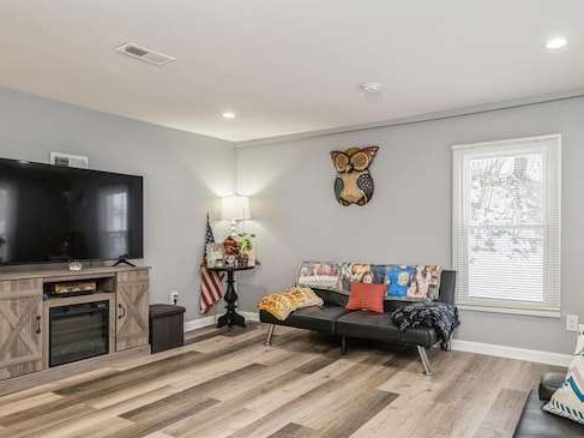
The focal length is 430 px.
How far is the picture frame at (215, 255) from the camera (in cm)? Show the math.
Edges: (214, 243), (214, 267)
Physical span ≈ 31.5 cm
Span in the image = 267 − 243 = 24 px
Distance from the camera = focal length × physical span / span in the image = 430 × 31.5 / 24 = 564.4 cm
